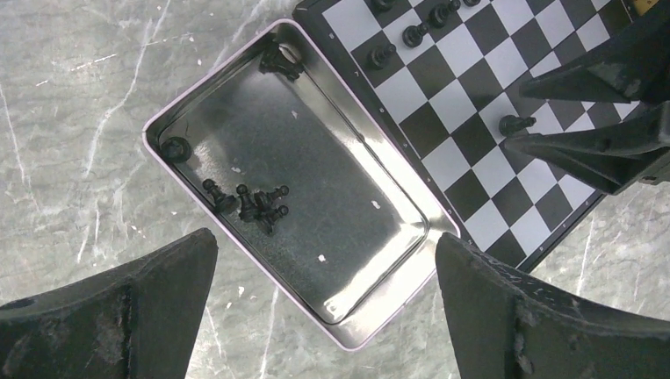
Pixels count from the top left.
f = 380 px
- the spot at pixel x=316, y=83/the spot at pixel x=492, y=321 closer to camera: The spot at pixel x=492, y=321.
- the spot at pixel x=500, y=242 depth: 31.4 cm.
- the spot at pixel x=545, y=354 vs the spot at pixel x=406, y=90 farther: The spot at pixel x=406, y=90.
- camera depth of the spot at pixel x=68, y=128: 24.1 cm.
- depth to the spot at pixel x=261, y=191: 27.1 cm.
